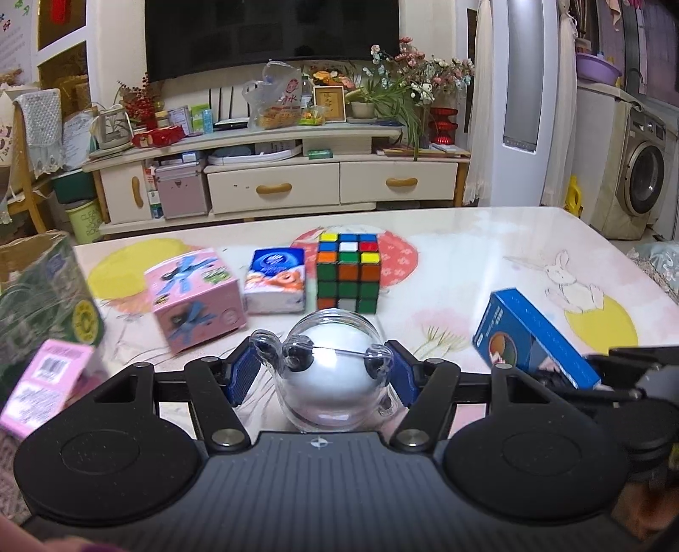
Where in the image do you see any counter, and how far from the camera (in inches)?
[466, 237], 13.0 in
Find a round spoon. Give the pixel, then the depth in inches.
Not in this picture
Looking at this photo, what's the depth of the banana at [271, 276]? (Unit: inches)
Can't see any banana
